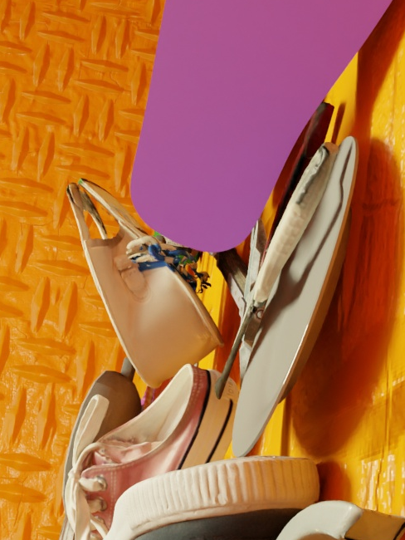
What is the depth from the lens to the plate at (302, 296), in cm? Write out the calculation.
Edges: (352, 137), (234, 455)
Real size across the view ≈ 18.1 cm
Size in pixels = √((352 - 234)² + (455 - 137)²) = 339 px
Focal length ≈ 760 px
Depth = focal length × real size / size in pixels = 760 × 18.1 / 339 = 40.6 cm
